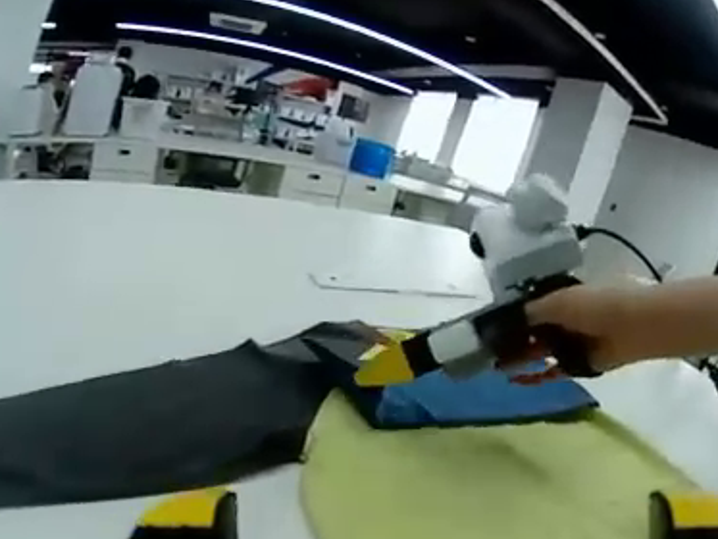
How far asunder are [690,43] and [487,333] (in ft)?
12.924

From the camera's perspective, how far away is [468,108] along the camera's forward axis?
613.6cm

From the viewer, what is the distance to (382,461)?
0.258 m

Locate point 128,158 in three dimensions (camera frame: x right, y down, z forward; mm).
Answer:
(-1318, -648, 1957)

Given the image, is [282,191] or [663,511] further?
[282,191]

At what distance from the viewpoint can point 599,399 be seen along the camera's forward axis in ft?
1.368

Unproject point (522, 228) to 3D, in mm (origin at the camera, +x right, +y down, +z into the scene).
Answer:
(112, -31, 265)

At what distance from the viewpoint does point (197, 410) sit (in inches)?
10.34

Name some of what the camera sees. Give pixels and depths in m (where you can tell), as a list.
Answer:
- worktop [56,280]
- garment [461,530]: 0.206 m

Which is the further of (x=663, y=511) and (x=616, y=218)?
(x=616, y=218)

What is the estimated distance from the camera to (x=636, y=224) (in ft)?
13.991

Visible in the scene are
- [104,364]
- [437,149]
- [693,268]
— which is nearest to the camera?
[104,364]

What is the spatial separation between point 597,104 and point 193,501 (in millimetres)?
5059

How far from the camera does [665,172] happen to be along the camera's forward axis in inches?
157.61

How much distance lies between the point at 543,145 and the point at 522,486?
5011 millimetres

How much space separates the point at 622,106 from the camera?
3977 millimetres

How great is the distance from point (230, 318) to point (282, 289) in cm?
11.6

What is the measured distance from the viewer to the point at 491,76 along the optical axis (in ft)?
17.440
